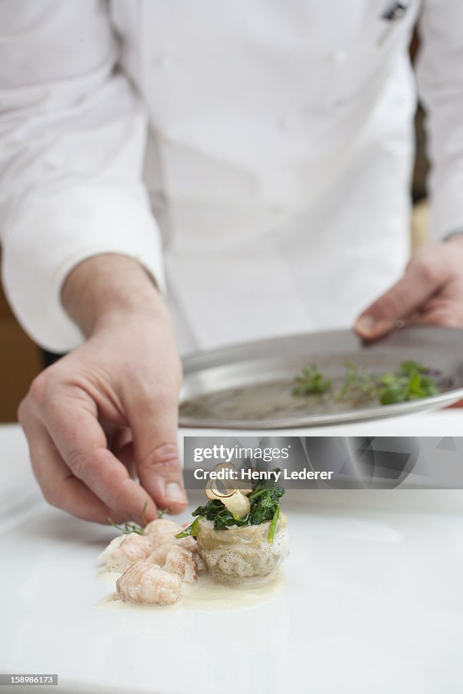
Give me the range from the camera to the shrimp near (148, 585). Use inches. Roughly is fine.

Roughly 27 inches.

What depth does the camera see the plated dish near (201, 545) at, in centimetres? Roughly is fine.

I'd estimate 73 centimetres.

